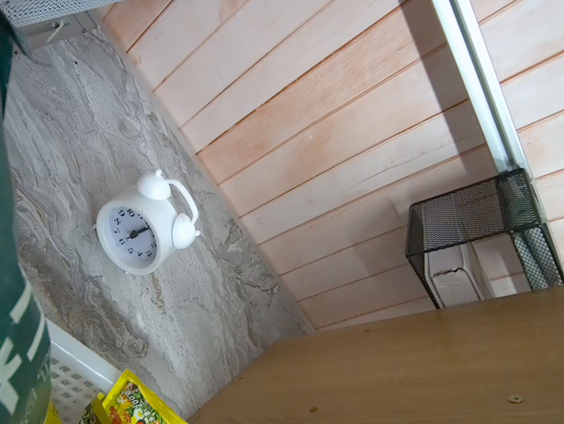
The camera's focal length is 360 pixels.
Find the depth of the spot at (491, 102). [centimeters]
48.6 cm
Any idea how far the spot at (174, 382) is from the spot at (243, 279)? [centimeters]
21.0 cm
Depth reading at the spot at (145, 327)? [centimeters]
39.0 cm
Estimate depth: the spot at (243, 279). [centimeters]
58.0 cm
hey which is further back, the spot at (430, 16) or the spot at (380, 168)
the spot at (380, 168)
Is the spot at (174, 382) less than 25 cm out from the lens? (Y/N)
N
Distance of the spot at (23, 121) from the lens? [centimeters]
35.0 cm
